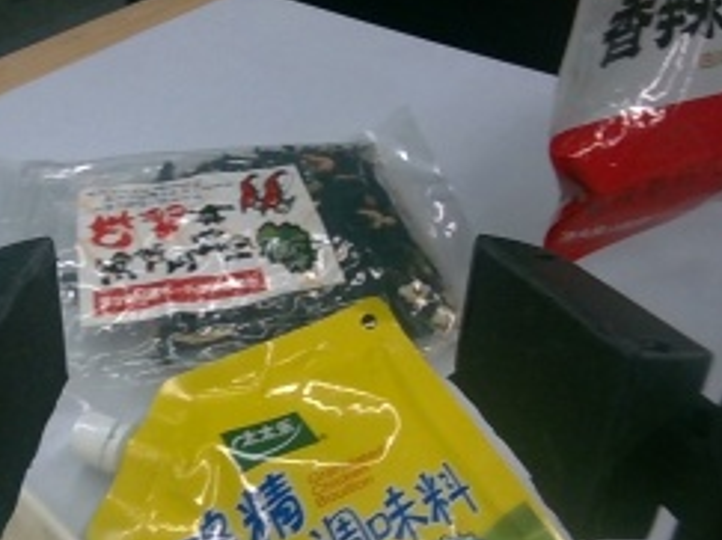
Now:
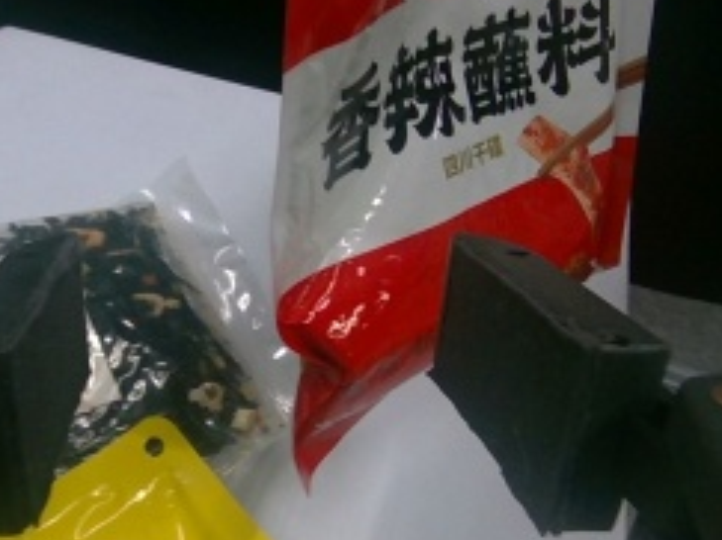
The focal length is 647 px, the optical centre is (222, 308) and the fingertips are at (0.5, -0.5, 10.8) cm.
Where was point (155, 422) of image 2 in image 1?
[372, 303]
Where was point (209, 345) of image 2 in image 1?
[418, 256]
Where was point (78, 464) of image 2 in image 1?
[306, 325]
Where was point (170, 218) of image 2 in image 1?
[389, 156]
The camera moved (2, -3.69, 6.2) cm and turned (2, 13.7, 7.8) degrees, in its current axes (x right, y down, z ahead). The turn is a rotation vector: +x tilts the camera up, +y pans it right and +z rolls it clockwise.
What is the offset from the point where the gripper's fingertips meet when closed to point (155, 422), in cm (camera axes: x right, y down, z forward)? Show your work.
In image 1: (372, 303)
Lens distortion: small
Corrected for the turn = (372, 303) rotated by (-2, -13.7, -7.8) degrees = (215, 316)
Shift in y = 316 - 422 = -106 px
Pixels from centre = 316 - 308 = 8 px
Depth = (focal length * move down - pixels from centre * move ahead) / shift = (647 * (-3.69) - 8 * 6.2) / (-106) = (-2387.43 - 49.6) / (-106) = -2437.03 / (-106) = 23.0 cm
Right of the camera = (x - centre x) * depth / focal length = (155 - 222) * 23.0 / 647 = -2.4 cm
Down from the camera = (y - centre y) * depth / focal length = (422 - 308) * 23.0 / 647 = 4.1 cm
Offset = (right, down, depth) - fingertips = (-2.4, 4.1, 23.0) - (0.5, -0.5, 10.8) = (-2.9, 4.6, 12.2) cm
Between the fingers? no
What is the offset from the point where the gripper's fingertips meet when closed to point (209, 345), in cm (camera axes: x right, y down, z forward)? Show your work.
In image 1: (418, 256)
Lens distortion: small
Corrected for the turn = (418, 256) rotated by (-2, -13.7, -7.8) degrees = (251, 266)
Shift in y = 266 - 345 = -79 px
Pixels from centre = 266 - 308 = -42 px
Depth = (focal length * move down - pixels from centre * move ahead) / shift = (647 * (-3.69) - (-42) * 6.2) / (-79) = (-2387.43 - (-260.4)) / (-79) = -2127.03 / (-79) = 26.9 cm
Right of the camera = (x - centre x) * depth / focal length = (209 - 222) * 26.9 / 647 = -0.5 cm
Down from the camera = (y - centre y) * depth / focal length = (345 - 308) * 26.9 / 647 = 1.5 cm
Offset = (right, down, depth) - fingertips = (-0.5, 1.5, 26.9) - (0.5, -0.5, 10.8) = (-1.0, 2.0, 16.1) cm
Between the fingers? no
